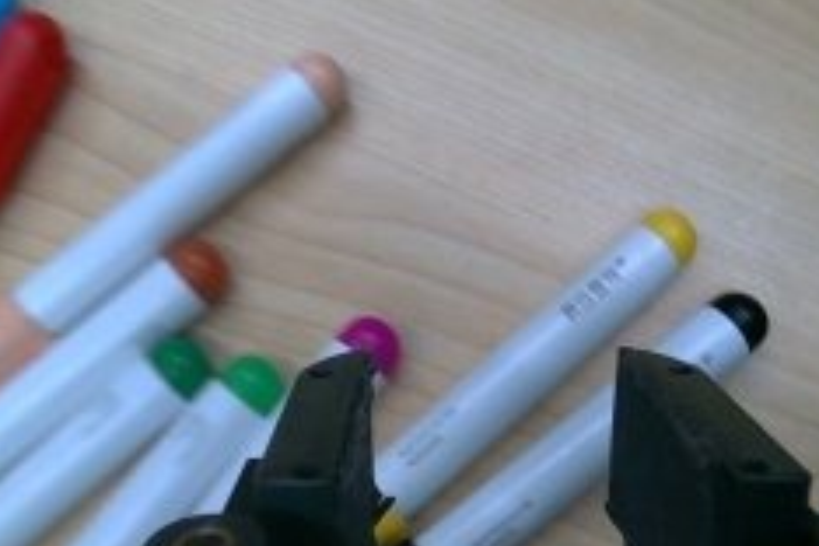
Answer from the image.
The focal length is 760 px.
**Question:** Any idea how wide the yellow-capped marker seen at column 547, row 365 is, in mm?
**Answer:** roughly 14 mm

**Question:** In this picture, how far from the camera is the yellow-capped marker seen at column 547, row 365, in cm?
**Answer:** About 16.7 cm.

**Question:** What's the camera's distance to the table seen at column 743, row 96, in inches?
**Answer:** 7.3 in.

